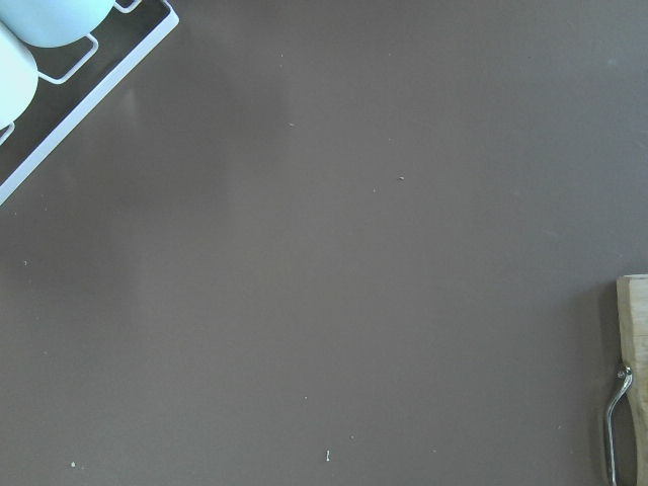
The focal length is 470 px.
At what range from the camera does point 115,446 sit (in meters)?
0.342

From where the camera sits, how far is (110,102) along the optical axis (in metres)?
0.352

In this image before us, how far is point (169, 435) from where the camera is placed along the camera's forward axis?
34.0 centimetres

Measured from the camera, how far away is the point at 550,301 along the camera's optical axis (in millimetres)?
335

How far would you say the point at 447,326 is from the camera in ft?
1.105

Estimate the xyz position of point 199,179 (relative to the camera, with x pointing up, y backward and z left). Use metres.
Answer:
(0.049, -0.347, 0.092)

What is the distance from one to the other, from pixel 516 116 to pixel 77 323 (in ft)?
1.164

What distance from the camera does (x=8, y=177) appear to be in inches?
13.60

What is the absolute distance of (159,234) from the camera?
0.347 meters

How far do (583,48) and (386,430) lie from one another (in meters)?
0.312

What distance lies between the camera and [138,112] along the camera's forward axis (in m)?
0.351

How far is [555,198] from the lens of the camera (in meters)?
0.338

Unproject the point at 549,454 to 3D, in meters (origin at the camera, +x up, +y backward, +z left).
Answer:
(-0.147, -0.331, -0.158)

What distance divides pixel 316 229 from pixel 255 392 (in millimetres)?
126

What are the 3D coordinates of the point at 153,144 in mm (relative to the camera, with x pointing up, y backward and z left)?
(75, -350, 127)

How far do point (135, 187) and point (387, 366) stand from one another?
0.226 m

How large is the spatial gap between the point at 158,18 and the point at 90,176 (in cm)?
12.7

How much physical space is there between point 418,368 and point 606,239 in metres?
0.163
